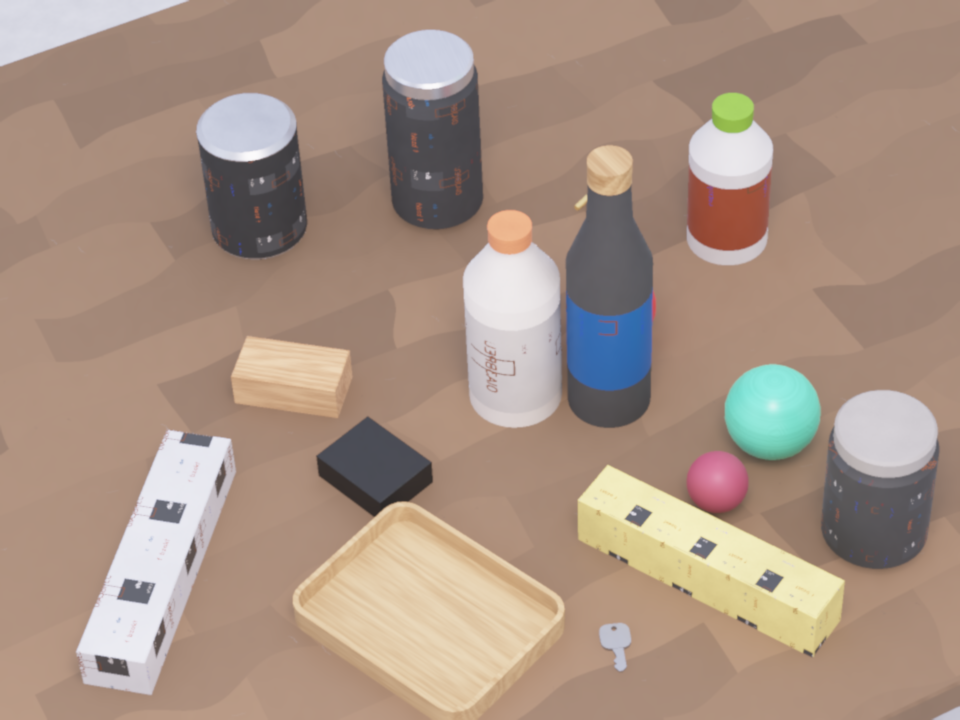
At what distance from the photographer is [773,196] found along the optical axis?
6.731 feet

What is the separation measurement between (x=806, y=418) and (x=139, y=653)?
0.482 m

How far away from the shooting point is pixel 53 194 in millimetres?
2081

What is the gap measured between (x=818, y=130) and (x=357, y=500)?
1.696 ft

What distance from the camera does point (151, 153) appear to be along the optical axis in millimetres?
2110

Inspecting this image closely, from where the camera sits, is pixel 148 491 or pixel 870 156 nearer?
pixel 148 491

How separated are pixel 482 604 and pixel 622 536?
0.344ft

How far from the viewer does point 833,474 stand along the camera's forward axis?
5.756 ft

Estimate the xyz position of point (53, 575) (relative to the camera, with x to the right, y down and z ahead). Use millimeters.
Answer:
(-292, 148, 1819)

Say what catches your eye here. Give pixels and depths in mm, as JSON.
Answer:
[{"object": "box", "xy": [157, 563], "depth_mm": 1777}, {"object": "key", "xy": [616, 642], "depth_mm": 1760}]

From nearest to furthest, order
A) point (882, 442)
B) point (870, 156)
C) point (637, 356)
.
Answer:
1. point (882, 442)
2. point (637, 356)
3. point (870, 156)

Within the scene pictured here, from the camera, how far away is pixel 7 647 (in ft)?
5.835

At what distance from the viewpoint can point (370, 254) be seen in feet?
6.638

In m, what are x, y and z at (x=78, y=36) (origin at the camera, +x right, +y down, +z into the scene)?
(-0.552, -0.444, 3.645)

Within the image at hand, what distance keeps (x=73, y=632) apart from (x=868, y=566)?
53.8cm

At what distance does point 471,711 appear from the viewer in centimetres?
171.3

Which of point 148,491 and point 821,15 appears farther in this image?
point 821,15

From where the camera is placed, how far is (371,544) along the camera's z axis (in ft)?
5.986
